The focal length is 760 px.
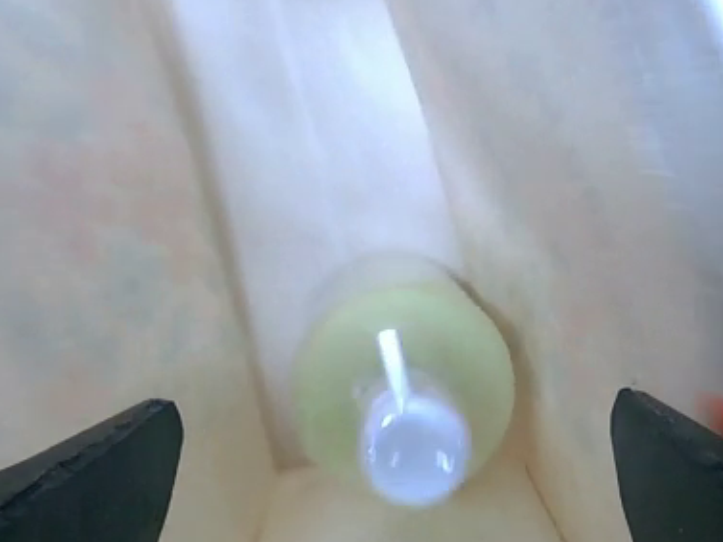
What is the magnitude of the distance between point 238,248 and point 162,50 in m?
0.093

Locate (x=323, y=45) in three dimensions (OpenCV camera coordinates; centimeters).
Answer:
(-1.7, -10.1, 34.6)

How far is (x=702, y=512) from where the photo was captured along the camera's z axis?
9.4cm

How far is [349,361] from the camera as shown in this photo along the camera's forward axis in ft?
0.866

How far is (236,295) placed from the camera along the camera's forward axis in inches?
14.28

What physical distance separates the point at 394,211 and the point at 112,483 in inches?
9.79

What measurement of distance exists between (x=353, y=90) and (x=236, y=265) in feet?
0.318

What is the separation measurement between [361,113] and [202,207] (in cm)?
8.5

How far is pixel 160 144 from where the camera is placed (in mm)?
348

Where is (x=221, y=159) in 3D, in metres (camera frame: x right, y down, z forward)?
(-0.063, -0.050, 0.355)

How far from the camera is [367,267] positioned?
35.9cm

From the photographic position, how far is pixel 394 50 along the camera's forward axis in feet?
1.142

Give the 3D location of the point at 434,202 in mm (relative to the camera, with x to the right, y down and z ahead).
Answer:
(35, -32, 356)

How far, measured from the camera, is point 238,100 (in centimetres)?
35.1

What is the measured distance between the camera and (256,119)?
352 millimetres

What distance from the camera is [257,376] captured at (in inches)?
14.41

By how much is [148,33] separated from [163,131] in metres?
0.043

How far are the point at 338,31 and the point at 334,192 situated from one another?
0.071 meters
